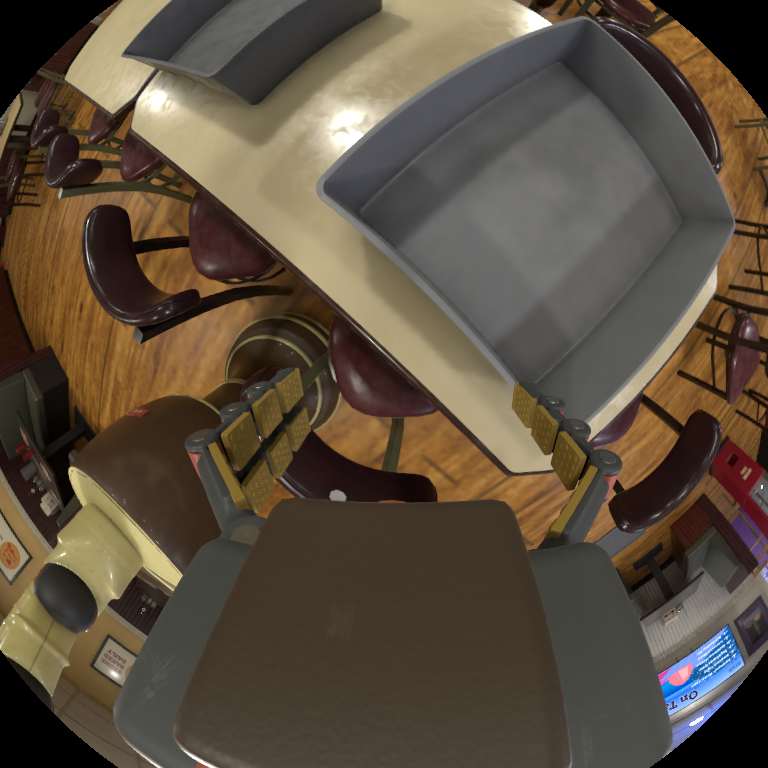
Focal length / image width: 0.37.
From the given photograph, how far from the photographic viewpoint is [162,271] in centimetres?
109.2

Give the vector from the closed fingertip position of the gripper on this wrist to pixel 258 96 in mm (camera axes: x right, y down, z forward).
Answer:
(-206, -448, 67)

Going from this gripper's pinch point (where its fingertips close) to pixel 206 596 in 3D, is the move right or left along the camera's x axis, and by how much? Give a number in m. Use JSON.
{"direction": "left", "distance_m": 0.047}

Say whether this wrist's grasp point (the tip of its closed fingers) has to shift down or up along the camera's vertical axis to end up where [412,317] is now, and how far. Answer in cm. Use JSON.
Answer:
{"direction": "up", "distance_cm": 10.0}

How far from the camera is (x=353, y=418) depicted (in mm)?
1302

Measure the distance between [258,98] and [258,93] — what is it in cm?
1.1

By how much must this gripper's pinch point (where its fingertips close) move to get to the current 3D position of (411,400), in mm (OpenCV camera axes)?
(56, 34, 551)

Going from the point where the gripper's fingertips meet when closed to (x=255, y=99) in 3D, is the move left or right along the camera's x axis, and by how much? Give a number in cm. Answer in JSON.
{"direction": "left", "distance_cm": 21.1}

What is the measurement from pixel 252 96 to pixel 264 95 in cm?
2.6

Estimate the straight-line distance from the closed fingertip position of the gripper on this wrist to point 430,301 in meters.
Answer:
0.236

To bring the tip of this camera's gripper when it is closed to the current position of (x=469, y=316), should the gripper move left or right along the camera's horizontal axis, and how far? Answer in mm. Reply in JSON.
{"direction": "right", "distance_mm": 102}

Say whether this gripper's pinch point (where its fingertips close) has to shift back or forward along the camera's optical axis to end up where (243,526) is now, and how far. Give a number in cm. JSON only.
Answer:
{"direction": "back", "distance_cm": 11.4}

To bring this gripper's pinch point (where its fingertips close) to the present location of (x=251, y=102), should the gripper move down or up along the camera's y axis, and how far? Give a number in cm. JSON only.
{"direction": "up", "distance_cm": 44.4}

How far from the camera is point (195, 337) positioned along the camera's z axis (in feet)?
3.997

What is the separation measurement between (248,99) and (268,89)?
0.036 meters

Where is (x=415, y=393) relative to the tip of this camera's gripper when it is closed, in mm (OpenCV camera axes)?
(65, 15, 541)

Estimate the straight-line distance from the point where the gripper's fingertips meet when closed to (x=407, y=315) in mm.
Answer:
232

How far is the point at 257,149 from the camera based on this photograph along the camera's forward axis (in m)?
0.291

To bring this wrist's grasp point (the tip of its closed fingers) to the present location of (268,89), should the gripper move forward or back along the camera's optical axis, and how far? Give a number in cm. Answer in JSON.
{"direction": "forward", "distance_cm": 6.6}

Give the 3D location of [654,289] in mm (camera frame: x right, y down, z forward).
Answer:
(402, -140, 262)
